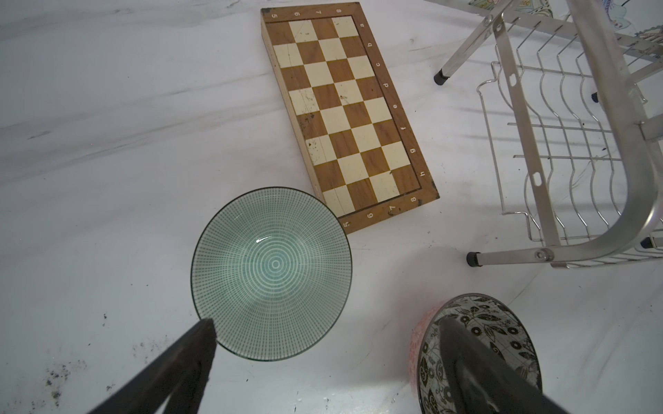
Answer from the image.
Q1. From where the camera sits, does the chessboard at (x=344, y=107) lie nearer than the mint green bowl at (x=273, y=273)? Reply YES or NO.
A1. NO

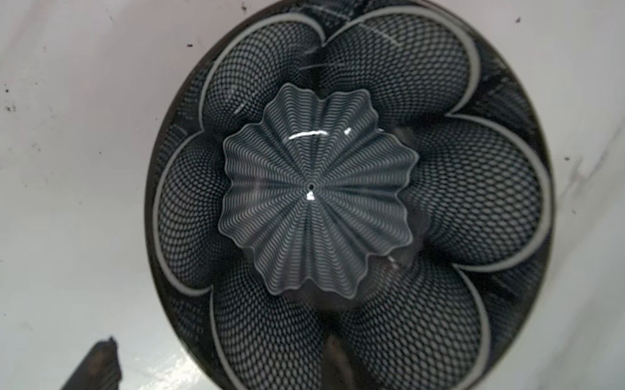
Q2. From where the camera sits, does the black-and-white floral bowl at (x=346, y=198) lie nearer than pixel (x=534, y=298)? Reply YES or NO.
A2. NO

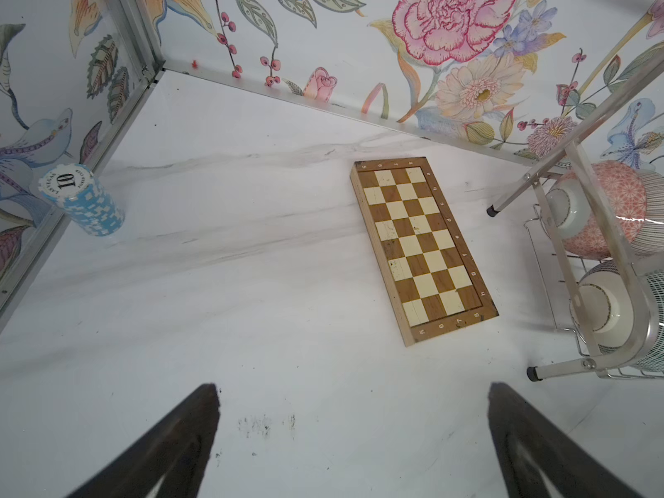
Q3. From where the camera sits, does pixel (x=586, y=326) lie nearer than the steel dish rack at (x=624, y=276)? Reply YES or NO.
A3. NO

